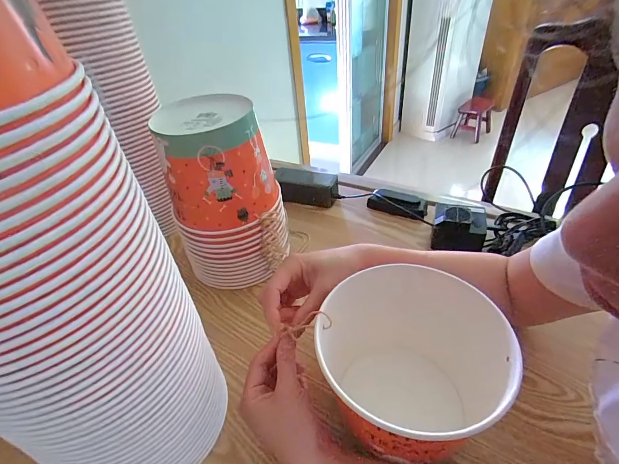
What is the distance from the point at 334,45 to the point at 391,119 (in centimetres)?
73.5

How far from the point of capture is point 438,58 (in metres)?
2.48

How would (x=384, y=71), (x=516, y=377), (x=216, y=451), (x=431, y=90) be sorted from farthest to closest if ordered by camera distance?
(x=431, y=90), (x=384, y=71), (x=216, y=451), (x=516, y=377)

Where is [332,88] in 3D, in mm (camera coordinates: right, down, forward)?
(160, -1008, 2393)

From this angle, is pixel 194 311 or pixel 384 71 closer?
pixel 194 311

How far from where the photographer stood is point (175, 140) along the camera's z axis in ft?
1.26

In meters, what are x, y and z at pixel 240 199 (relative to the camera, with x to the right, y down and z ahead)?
(-0.090, -0.042, 0.440)

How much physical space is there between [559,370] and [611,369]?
4.29 inches

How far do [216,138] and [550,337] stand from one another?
1.500 ft

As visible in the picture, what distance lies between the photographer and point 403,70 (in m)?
2.45

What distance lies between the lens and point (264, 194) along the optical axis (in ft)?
1.52

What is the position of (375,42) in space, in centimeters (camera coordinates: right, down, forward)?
(41.0, -117.6, 210.5)

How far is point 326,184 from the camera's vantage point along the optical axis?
65.3 centimetres

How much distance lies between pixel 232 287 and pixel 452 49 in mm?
2675

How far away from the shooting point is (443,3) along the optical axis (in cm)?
220.4

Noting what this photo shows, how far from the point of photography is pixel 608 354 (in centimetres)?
29.3

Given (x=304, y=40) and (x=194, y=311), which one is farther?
(x=304, y=40)

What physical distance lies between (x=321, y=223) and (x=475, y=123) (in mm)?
2309

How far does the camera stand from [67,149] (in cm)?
17.2

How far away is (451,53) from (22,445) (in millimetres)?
2936

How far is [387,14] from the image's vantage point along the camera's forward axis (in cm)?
210.6

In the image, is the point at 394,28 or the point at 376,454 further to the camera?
the point at 394,28

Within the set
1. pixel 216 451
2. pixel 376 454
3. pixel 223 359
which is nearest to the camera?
pixel 376 454
